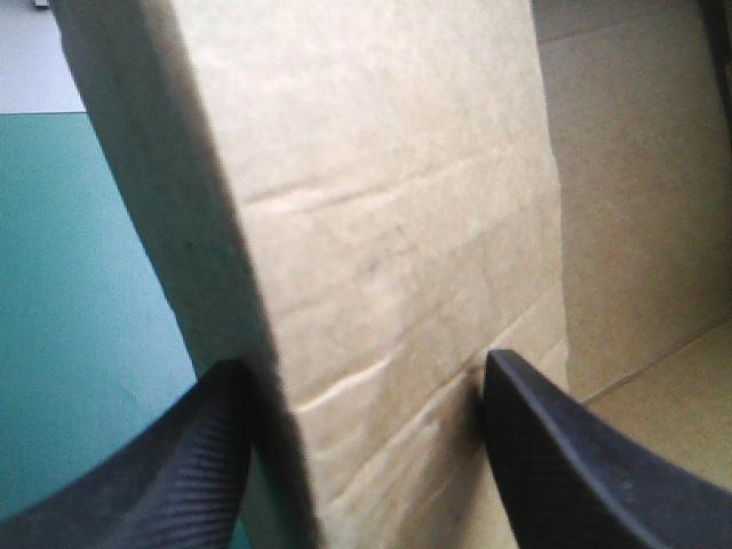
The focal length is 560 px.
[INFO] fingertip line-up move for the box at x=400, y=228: Right: 0.006 m, up: 0.036 m.
